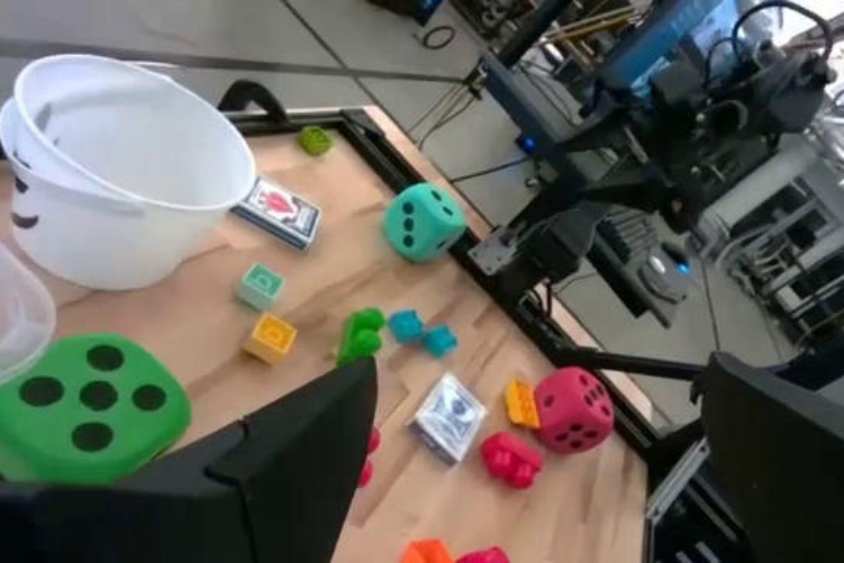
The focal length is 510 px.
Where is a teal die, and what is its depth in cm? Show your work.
Pixel: (424, 222)
Endpoints: (395, 250), (449, 196)
Apparent size = √((449 − 395)² + (250 − 196)²) = 76 px
Real size ≈ 10.6 cm
Depth = focal length × real size ÷ apparent size = 510 × 10.6 ÷ 76 = 71.1 cm
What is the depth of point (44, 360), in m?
0.257
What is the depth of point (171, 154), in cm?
42.8
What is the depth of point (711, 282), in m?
5.090
